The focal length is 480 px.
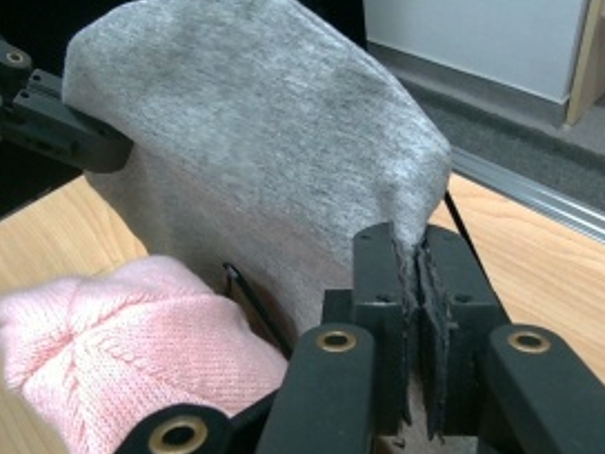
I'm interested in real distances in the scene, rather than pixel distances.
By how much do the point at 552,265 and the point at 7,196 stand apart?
1477mm

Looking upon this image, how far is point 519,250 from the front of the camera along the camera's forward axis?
13.94 inches

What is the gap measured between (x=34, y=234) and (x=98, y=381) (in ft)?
1.351

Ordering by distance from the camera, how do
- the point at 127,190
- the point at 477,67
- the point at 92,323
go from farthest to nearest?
the point at 477,67, the point at 127,190, the point at 92,323

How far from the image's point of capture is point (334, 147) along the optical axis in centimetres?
12.6

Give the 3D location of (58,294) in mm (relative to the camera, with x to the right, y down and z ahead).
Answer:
(-69, 20, 148)

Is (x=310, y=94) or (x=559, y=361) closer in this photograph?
(x=559, y=361)

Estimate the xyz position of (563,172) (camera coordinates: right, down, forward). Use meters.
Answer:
(0.682, -0.143, 1.185)

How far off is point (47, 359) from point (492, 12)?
1447 millimetres

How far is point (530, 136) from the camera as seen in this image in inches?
51.45

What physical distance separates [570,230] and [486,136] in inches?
42.37

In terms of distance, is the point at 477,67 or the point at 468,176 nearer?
the point at 468,176

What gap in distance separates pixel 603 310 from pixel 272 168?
0.922 feet

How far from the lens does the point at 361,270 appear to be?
3.51 inches

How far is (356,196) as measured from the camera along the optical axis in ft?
0.400

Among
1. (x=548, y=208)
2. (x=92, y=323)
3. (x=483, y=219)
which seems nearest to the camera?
(x=92, y=323)

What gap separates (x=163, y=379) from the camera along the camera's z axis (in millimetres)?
135

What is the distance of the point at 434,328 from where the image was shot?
83mm

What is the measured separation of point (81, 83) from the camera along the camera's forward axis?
184mm

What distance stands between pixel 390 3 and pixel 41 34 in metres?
0.999

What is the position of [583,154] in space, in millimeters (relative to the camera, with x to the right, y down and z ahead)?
(757, -196, 1215)

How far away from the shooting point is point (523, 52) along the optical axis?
1.282 m
